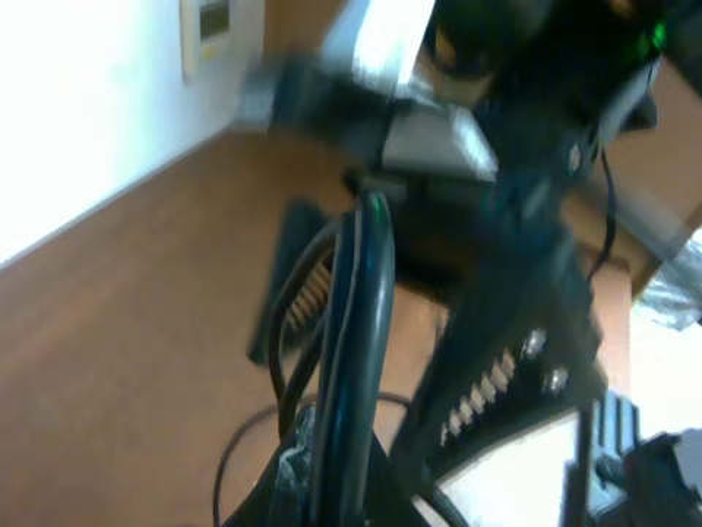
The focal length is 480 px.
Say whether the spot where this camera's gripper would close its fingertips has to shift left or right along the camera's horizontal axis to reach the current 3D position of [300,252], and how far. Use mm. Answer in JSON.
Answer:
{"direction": "left", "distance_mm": 19}

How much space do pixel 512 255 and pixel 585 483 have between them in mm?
495

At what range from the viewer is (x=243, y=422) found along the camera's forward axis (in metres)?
0.508

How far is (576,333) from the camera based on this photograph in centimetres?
14.1

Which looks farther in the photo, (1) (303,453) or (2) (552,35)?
(2) (552,35)

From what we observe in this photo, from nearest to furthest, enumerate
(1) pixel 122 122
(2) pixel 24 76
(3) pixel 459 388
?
1. (3) pixel 459 388
2. (2) pixel 24 76
3. (1) pixel 122 122

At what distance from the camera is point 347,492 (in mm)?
62

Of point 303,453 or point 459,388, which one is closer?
point 303,453

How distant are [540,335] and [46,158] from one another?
2.156 ft

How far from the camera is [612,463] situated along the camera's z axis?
0.521 m

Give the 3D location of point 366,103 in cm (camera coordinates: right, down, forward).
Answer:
(0.4, -4.7, 13.9)

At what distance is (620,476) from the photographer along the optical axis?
0.507 m

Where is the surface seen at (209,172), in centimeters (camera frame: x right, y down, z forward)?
(-24.9, -16.1, 83.1)

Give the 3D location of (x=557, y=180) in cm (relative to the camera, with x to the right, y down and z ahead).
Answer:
(7.9, -3.2, 18.4)

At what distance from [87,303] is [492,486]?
521 mm

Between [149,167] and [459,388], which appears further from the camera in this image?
[149,167]

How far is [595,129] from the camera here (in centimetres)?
19.1

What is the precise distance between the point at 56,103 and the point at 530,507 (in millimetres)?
723

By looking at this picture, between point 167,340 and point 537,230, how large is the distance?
1.698 ft

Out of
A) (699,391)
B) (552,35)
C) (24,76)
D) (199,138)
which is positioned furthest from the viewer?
(699,391)

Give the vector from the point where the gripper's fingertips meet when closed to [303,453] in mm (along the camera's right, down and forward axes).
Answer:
(-4, -5, -23)

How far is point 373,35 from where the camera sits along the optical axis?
0.435ft

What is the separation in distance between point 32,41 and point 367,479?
0.642 meters

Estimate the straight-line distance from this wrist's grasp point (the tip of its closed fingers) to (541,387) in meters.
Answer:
0.085

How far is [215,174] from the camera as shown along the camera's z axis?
828 mm

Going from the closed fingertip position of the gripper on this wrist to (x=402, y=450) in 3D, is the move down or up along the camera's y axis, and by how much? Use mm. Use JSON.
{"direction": "down", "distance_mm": 19}

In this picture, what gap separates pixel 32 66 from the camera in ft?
1.739
